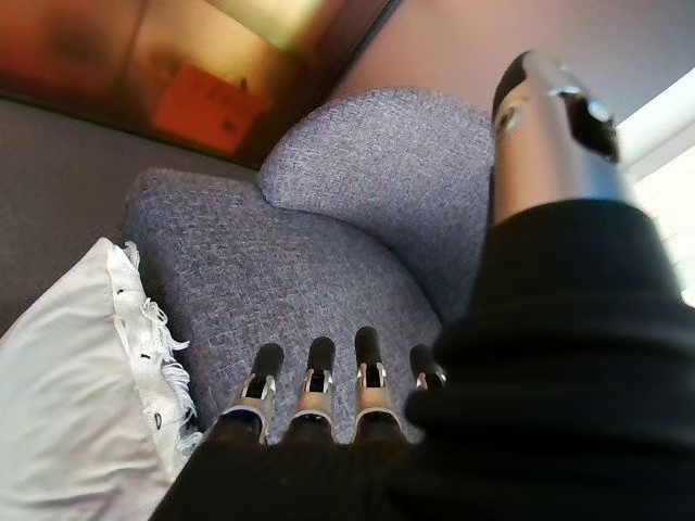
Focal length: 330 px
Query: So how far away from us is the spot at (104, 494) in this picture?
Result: approx. 28.2 cm
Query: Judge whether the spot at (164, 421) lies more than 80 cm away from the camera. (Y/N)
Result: N
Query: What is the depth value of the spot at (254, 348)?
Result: approx. 40.8 cm
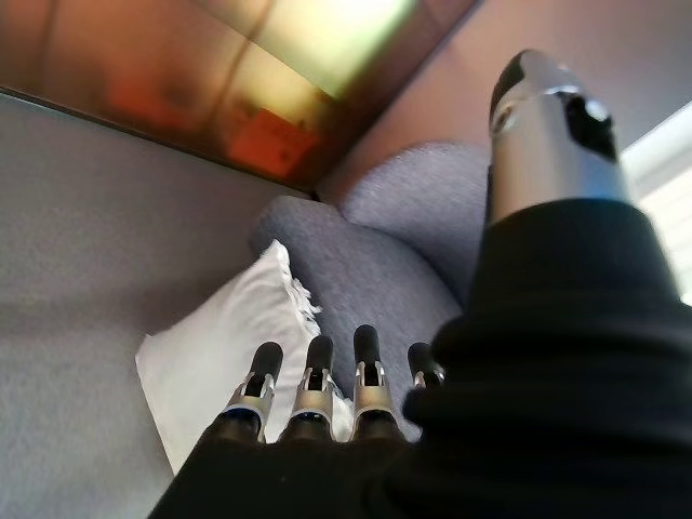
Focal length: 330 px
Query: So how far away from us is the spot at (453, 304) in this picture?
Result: approx. 99.3 cm
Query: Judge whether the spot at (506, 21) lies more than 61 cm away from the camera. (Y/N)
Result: Y
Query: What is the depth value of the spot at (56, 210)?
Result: approx. 75.7 cm
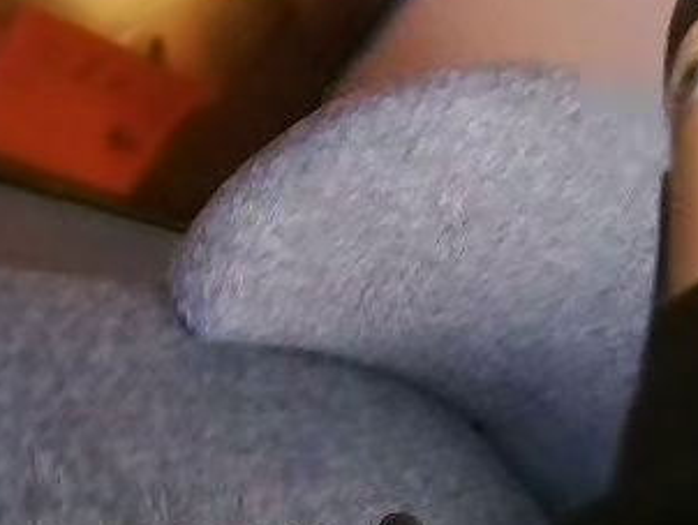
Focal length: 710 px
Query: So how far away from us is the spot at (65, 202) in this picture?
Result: approx. 116.8 cm
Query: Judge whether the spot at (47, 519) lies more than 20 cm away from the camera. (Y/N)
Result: Y
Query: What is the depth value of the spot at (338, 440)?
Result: approx. 55.8 cm
